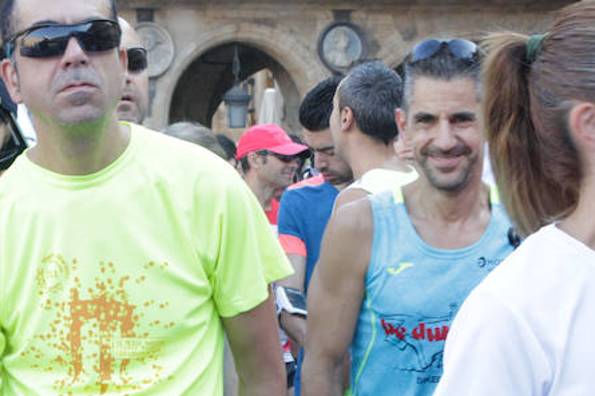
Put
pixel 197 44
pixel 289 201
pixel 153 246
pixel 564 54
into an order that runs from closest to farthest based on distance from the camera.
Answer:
pixel 564 54, pixel 153 246, pixel 289 201, pixel 197 44

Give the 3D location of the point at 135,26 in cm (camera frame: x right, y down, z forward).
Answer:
(-265, -282, 2219)

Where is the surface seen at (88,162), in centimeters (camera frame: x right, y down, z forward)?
(-48, -8, 312)

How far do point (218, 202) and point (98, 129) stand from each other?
330 millimetres

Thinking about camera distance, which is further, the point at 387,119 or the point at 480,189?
the point at 387,119

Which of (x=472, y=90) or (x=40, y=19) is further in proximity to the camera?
(x=472, y=90)

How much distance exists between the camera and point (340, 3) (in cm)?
2297

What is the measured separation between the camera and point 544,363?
2.15m

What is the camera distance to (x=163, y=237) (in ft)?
10.1

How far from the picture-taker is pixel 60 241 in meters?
3.04

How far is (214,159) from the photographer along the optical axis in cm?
324

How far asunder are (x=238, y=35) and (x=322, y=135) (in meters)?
16.2

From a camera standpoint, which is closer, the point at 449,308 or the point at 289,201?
the point at 449,308

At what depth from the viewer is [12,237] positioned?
3081mm

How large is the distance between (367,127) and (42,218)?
1.91 meters

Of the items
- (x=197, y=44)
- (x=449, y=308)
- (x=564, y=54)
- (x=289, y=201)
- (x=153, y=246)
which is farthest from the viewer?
(x=197, y=44)

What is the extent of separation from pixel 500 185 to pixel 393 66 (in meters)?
20.2

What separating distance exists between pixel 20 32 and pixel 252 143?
4941 mm

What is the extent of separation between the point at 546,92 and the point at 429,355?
1371 mm

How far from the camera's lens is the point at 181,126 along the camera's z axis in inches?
232

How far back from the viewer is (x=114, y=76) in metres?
3.16

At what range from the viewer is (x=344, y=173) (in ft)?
21.2

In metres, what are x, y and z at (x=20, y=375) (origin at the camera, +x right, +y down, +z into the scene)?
(-0.63, 0.40, 3.04)
